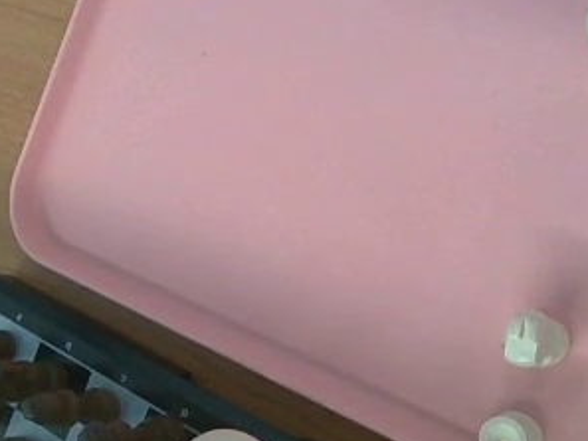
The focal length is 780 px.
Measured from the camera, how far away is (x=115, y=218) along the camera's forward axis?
331mm

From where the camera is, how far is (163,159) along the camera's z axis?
32.6 centimetres

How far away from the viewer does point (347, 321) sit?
277mm

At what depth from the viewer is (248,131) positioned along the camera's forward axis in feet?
1.020

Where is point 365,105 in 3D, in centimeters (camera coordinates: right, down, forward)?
(2.5, -4.1, 29.2)

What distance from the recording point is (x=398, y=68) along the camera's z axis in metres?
0.289

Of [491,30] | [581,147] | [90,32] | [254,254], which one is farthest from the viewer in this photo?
[90,32]

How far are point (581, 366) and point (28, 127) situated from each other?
0.264 metres

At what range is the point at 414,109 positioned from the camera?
28.3 cm

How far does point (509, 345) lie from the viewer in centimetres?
21.8

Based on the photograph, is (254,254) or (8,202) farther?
(8,202)

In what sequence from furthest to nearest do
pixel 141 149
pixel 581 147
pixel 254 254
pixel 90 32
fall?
pixel 90 32
pixel 141 149
pixel 254 254
pixel 581 147

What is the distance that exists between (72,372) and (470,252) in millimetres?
163

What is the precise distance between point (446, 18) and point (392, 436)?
14.6 centimetres

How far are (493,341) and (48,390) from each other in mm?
170

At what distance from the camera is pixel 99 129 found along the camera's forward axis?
1.128 ft

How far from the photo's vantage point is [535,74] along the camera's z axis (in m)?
0.268

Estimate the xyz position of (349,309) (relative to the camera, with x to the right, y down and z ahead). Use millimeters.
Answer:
(19, 32, 278)

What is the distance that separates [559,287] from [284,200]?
103mm

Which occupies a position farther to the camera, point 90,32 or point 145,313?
point 90,32

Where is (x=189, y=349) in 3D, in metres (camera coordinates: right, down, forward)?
(-0.042, 0.051, 0.303)

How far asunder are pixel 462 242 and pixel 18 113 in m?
0.225

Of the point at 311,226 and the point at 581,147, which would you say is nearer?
the point at 581,147
